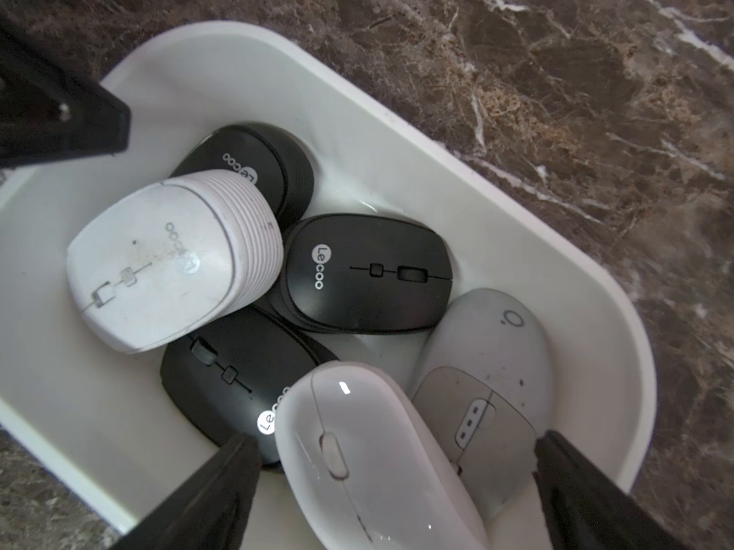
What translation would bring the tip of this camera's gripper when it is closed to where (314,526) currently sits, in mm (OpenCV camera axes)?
(-27, 32, 16)

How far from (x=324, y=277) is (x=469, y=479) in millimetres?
106

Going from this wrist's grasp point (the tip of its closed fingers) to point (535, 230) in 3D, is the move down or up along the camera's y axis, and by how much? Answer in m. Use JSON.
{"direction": "up", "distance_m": 0.067}

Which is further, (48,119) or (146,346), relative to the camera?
(146,346)

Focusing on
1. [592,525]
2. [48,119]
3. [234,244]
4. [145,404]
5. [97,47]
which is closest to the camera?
[592,525]

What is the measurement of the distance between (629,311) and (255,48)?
18.1cm

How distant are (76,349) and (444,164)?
167mm

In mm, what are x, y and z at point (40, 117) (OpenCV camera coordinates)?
(-87, -39, 90)

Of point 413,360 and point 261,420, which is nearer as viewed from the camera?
point 261,420

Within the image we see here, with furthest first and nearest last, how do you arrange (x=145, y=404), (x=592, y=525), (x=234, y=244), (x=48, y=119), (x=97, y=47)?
(x=97, y=47), (x=145, y=404), (x=234, y=244), (x=48, y=119), (x=592, y=525)

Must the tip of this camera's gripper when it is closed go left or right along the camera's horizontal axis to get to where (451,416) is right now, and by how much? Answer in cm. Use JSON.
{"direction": "right", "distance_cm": 2.9}

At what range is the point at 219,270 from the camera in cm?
13.1

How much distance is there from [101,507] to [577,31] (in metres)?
0.344

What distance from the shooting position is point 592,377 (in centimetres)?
12.8

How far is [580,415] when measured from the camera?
5.07 inches

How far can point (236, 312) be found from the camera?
0.159 metres

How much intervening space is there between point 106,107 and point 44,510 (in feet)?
0.635

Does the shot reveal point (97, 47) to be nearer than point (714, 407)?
No

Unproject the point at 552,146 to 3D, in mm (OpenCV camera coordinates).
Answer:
(122, -78, 192)

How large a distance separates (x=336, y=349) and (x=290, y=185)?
0.282 ft

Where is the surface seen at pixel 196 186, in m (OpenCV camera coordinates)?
(-0.070, -0.034, 0.135)

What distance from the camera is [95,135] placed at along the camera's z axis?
0.104 meters

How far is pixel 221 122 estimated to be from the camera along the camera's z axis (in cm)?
16.9

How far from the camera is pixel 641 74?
0.651 feet

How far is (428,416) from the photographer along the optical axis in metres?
0.136

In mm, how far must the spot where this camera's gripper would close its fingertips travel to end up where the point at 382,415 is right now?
14

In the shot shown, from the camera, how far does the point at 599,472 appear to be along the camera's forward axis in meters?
0.070
